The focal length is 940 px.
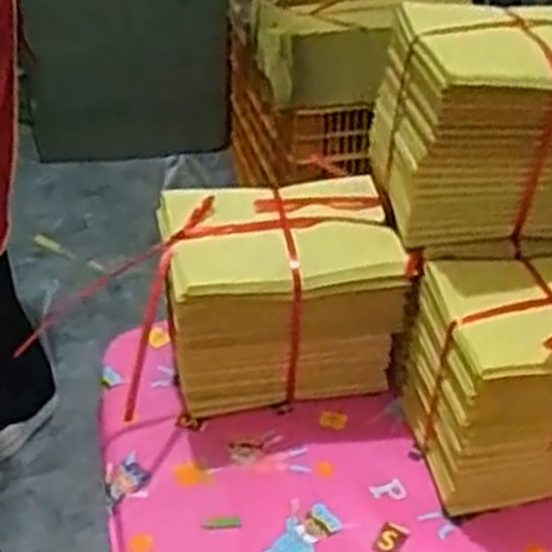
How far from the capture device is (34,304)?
6.662ft

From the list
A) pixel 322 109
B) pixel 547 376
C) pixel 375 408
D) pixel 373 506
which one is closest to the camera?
pixel 547 376

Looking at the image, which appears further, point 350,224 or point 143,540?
point 350,224

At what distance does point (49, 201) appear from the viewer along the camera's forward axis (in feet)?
7.61

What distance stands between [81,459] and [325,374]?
106.1cm

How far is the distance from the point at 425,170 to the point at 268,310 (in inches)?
5.56

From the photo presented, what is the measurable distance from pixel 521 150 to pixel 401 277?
0.12 metres

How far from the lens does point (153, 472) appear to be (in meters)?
0.65

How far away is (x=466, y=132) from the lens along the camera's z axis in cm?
61.0

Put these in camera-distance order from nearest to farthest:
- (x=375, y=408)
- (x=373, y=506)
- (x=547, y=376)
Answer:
(x=547, y=376) < (x=373, y=506) < (x=375, y=408)

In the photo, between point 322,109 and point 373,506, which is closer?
point 373,506

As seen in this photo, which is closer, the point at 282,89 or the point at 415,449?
the point at 415,449

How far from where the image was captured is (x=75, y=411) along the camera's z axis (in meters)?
1.74

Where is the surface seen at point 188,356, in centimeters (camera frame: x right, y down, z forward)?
(-6.1, 5.7, 66.4)

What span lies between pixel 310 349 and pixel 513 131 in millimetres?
204

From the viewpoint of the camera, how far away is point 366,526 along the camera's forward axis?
2.047 ft

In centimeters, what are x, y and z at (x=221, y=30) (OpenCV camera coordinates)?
(-13.8, -62.0, 245.8)

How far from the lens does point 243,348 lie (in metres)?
0.67

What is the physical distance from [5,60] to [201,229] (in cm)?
81.1

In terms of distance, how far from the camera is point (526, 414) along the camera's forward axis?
1.916 feet

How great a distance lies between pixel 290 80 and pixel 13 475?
36.31 inches

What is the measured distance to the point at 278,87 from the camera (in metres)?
1.94

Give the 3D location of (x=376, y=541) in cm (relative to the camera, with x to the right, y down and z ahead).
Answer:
(6.7, 17.5, 61.0)
